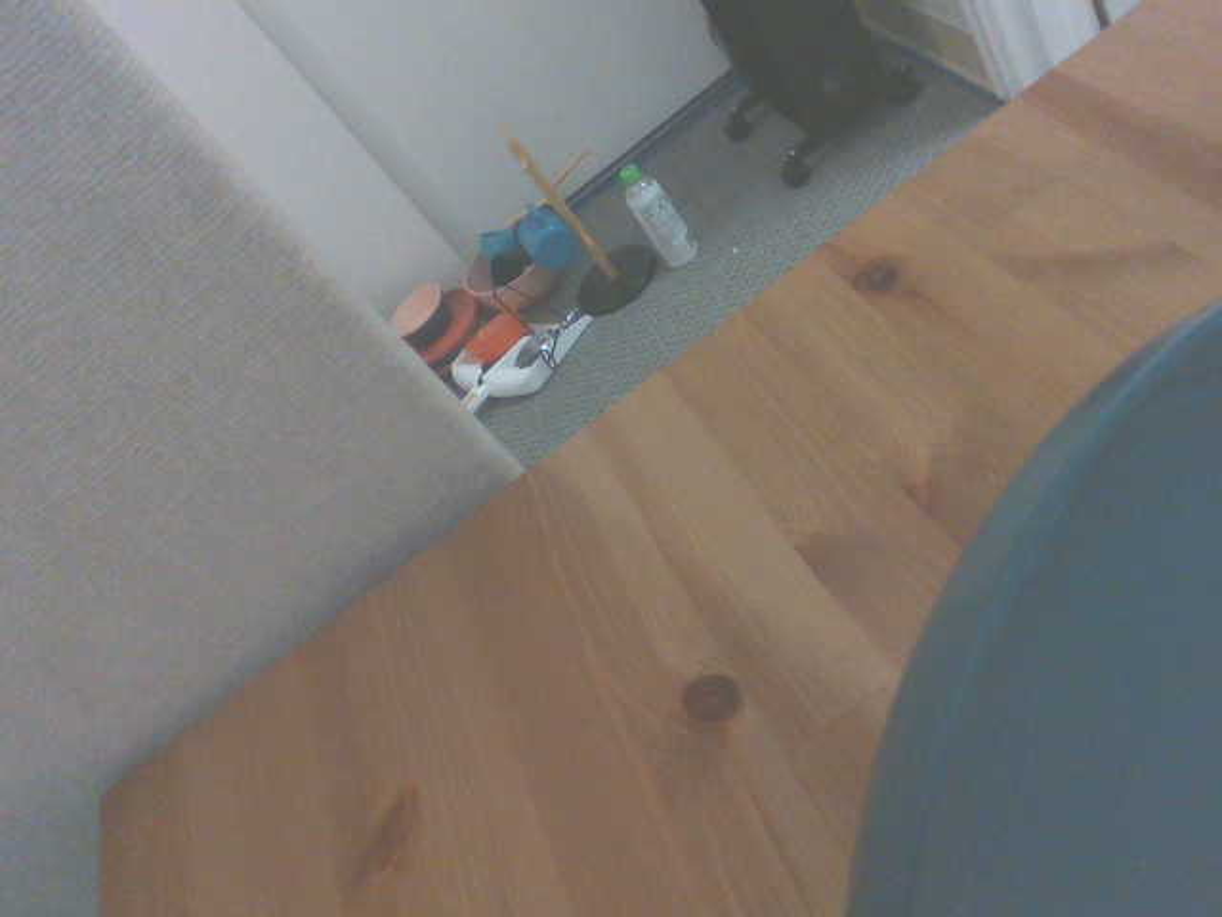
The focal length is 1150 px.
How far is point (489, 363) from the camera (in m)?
2.362
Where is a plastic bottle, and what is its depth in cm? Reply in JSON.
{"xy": [646, 199], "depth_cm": 215.8}
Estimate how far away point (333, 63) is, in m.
2.302
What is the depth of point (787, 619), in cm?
44.3
